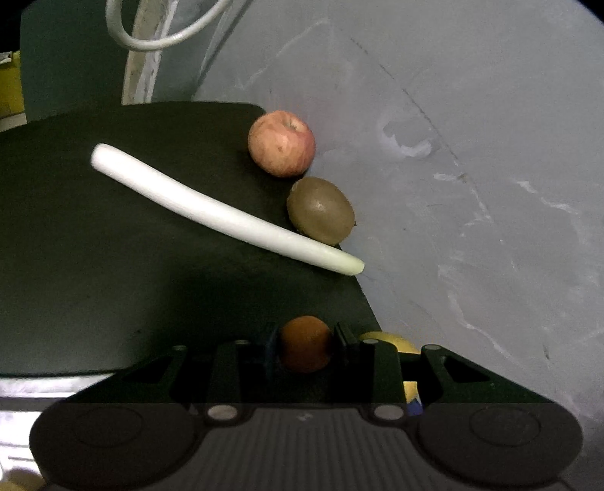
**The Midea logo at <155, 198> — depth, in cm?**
I can't answer that: there isn't a Midea logo in the photo.

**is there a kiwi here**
yes

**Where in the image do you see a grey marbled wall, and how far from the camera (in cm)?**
<474, 149>, 16.5 cm

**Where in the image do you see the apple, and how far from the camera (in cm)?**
<282, 143>, 24.3 cm

